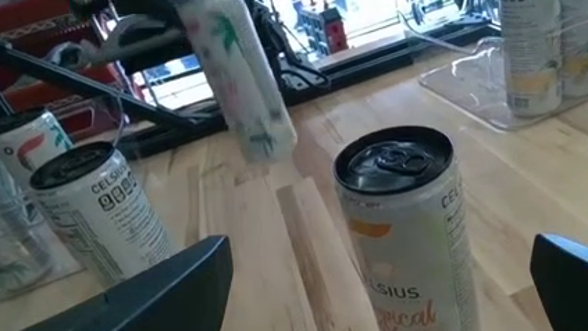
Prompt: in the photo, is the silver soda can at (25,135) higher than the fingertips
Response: Yes.

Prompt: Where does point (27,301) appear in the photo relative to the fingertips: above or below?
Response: In the photo, point (27,301) is below the fingertips.

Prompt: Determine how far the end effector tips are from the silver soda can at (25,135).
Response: I'd put it at 16 inches.

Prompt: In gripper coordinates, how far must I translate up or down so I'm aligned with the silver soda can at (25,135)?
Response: It's 2 inches down.

